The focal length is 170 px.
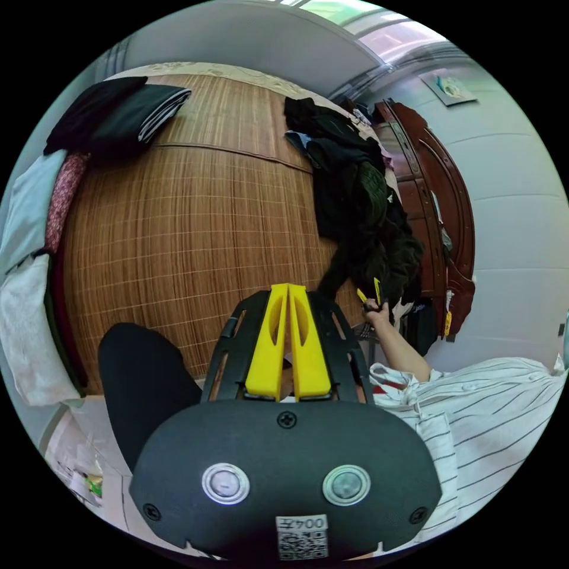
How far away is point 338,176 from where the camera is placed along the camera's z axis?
45.0 centimetres
